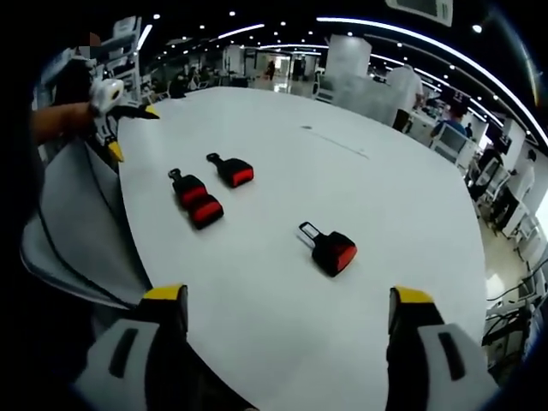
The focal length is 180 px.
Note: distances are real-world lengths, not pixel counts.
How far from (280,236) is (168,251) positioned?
173mm

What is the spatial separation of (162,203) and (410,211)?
0.524 meters

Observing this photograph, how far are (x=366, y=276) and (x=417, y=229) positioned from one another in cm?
18.7

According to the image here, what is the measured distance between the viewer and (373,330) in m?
0.169

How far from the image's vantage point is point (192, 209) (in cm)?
25.3

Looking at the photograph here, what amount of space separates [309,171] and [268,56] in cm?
582.8

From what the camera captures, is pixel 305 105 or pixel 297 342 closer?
pixel 297 342

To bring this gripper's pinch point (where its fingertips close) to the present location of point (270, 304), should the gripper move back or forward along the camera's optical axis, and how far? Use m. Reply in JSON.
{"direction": "forward", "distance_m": 0.069}

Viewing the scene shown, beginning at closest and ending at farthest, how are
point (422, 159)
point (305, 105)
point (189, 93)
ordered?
point (422, 159) < point (305, 105) < point (189, 93)

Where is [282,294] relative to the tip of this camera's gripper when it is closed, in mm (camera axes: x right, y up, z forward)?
(-1, -43, 79)

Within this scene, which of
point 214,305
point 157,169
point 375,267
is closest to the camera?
point 214,305

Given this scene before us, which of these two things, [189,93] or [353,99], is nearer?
[189,93]

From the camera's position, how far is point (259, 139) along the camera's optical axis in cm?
51.4

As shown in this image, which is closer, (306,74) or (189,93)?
(189,93)

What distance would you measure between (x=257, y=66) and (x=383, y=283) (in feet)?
20.076

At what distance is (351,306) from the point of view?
19.4cm

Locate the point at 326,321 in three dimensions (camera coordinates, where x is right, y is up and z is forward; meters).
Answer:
(0.055, -0.133, 0.181)

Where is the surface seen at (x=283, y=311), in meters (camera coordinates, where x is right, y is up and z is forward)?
(0.004, -0.120, 0.189)

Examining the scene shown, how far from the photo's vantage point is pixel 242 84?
4.594 m

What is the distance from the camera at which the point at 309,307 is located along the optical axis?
19.4 cm

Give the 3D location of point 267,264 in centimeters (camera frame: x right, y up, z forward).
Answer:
(-1.7, -7.3, 23.4)

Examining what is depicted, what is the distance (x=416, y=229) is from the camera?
298 mm

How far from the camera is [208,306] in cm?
18.3

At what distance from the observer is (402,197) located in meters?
0.369

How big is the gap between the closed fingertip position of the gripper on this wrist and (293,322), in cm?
8.8

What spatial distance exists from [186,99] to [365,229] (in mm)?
1509

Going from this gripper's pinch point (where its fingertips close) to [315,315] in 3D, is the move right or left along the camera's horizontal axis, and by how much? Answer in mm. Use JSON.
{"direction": "right", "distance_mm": 38}
